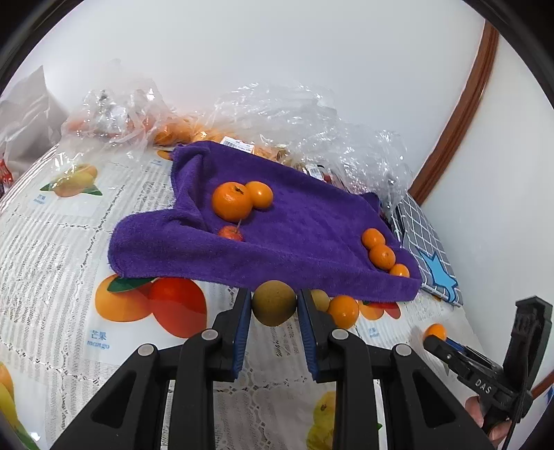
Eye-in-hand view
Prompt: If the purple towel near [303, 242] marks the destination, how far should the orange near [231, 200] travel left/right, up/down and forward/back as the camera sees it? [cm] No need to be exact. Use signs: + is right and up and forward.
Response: 8, -4, 5

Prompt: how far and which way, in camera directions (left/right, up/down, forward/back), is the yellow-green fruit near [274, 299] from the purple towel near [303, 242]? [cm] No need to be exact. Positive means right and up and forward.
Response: -3, -3, -14

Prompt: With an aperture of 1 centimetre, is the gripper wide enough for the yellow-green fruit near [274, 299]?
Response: nope

